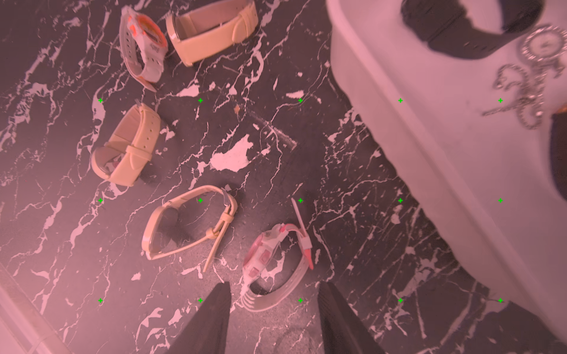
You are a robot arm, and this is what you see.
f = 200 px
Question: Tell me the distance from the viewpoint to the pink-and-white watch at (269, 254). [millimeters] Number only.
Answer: 134

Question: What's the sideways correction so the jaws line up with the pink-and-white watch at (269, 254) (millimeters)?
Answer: 5 to the left

